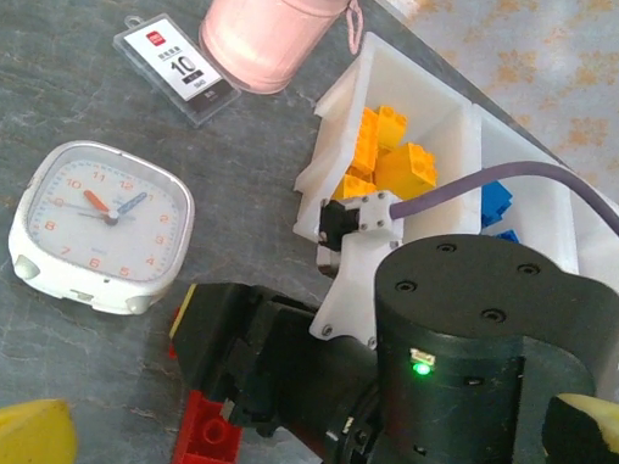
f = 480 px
[INFO] wrist-cam end effector alignment to the pink cup: 1.2 inches to the left, 2.7 inches up
[INFO] the white clock left/right of gripper: Left
[INFO] hand lateral shift for the blue lego @ column 496, row 200: 6.8 inches to the right
